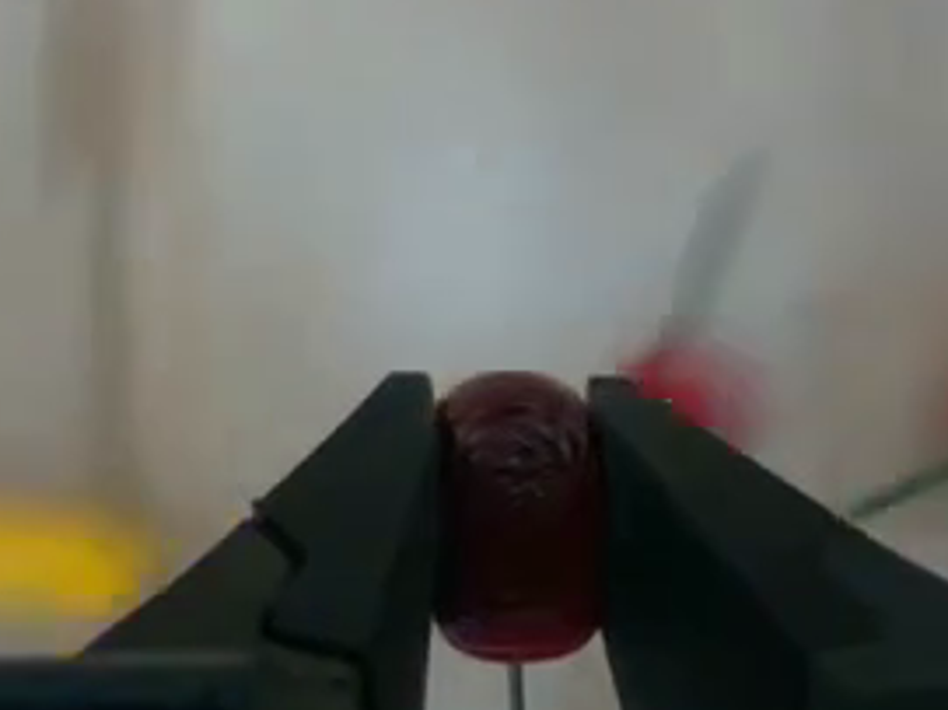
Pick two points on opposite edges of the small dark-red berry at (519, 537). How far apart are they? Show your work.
True size ≈ 2.5 cm
Endpoints: (519, 372), (519, 662)
Apparent size = 662 − 372 = 290 px
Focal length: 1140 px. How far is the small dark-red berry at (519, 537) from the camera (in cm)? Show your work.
Depth = focal length × true size / apparent size = 1140 × 2.5 / 290 = 9.8 cm
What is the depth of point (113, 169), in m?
0.166
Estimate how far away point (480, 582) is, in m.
0.095
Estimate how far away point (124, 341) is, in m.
0.164
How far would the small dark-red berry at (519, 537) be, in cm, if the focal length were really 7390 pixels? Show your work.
Depth = focal length × true size / apparent size = 7390 × 2.5 / 290 = 63.7 cm
